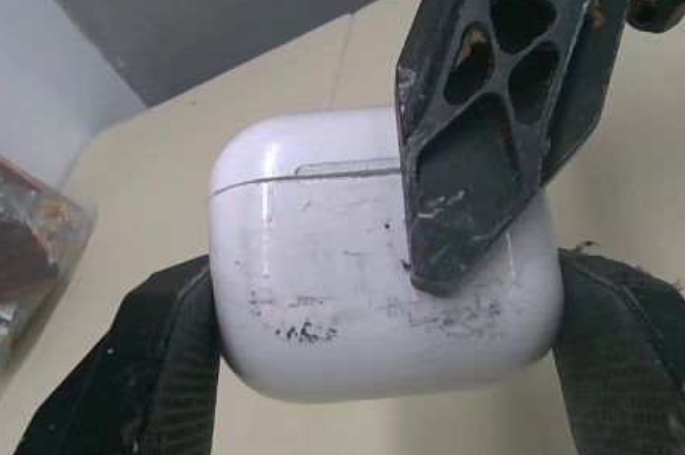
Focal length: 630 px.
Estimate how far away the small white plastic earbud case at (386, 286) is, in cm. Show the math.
True size: about 4.3 cm
Opposite edges: (369, 109), (398, 395)
Apparent size = sqrt((398 - 369)^2 + (395 - 109)^2) = 287 px
Distance = focal length * true size / apparent size = 630 * 4.3 / 287 = 9.4 cm
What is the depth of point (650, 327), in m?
0.070
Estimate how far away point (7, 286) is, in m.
0.497
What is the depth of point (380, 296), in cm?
8.7
